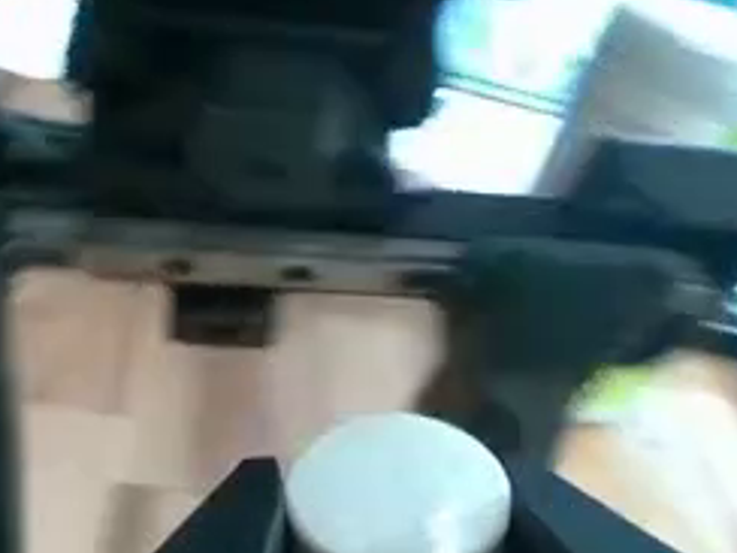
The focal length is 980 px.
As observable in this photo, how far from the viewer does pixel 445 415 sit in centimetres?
15.3

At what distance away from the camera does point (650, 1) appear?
477 mm

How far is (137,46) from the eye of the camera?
14.9 cm

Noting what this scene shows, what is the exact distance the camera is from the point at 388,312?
1.915 feet

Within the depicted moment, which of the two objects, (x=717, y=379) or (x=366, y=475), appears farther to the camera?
(x=717, y=379)

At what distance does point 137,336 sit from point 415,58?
1.156 ft

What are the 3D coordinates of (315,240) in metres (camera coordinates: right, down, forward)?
(-0.009, -0.006, 0.160)

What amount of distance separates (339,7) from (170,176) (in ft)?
0.12

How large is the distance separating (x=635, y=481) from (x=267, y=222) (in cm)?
40.7

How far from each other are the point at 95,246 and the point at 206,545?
84mm

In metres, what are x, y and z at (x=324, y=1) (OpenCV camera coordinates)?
(-0.007, -0.040, 0.145)

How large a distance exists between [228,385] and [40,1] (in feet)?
1.70

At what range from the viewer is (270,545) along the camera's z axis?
0.08 m

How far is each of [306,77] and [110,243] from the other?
41mm

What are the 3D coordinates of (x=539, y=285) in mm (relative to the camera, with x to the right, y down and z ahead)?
(25, 2, 146)

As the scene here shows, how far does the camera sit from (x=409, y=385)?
525 mm

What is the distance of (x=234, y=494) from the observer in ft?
0.30

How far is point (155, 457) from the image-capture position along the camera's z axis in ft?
1.36

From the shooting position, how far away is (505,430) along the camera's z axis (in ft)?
0.50
